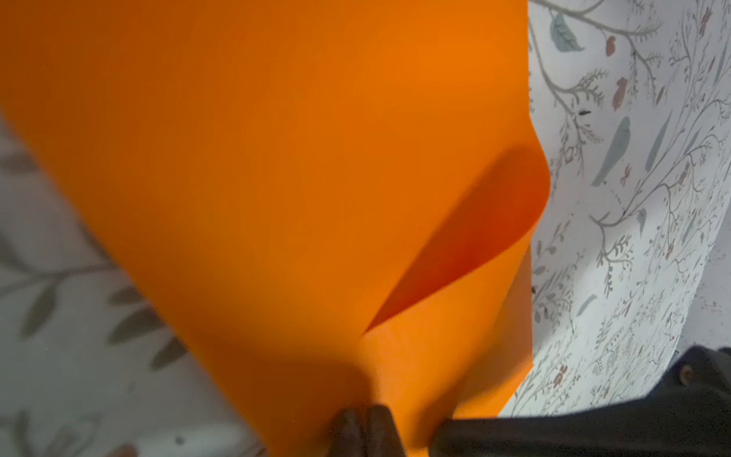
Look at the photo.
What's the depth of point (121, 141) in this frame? 48 millimeters
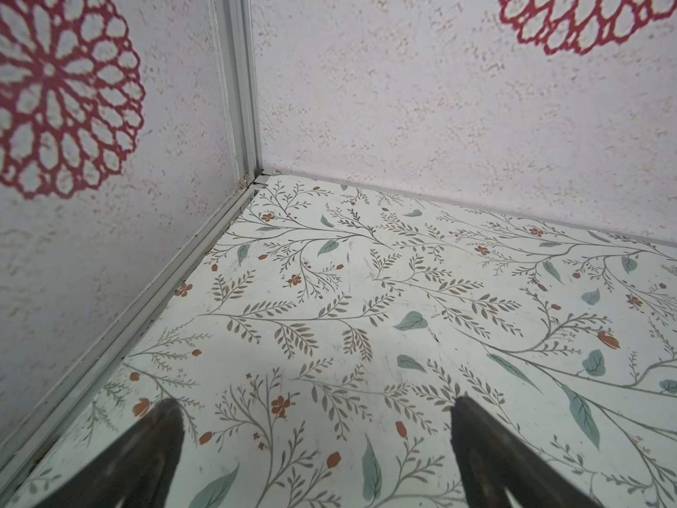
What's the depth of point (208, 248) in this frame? 315 millimeters
